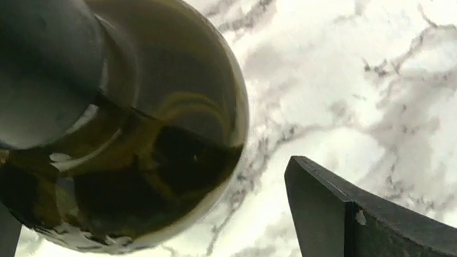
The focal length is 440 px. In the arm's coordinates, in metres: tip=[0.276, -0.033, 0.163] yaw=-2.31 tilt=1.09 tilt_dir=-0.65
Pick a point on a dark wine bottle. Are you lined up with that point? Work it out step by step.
Dark wine bottle: at (150, 139)
Spot straight below the gripper: (160, 166)
Offset right in the image ≈ 0.009 m (measured parallel to the ground, though from here the point appears left of the landing spot)
Offset up in the image ≈ 0.002 m
Image right, in the arm's axes = (cos(yaw), sin(yaw)) = (cos(-2.31), sin(-2.31)) = (-0.674, -0.739)
Image up, in the arm's axes = (-sin(yaw), cos(yaw)) = (0.739, -0.674)
Move = offset right × image right + offset up × image up = 0.009 × (-0.674, -0.739) + 0.002 × (0.739, -0.674) = (-0.005, -0.008) m
Goal = tip + move = (0.276, -0.033) + (-0.005, -0.008) = (0.271, -0.041) m
Distance to move = √((-0.005)² + (-0.008)²) = 0.009 m
Lined up (within 0.02 m)? 0.009 < 0.02, so yes
